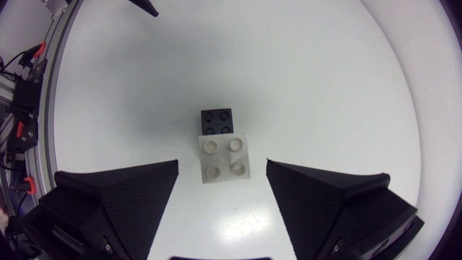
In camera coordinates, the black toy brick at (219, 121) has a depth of 7 inches.
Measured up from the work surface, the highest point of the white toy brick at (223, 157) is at 3 inches.
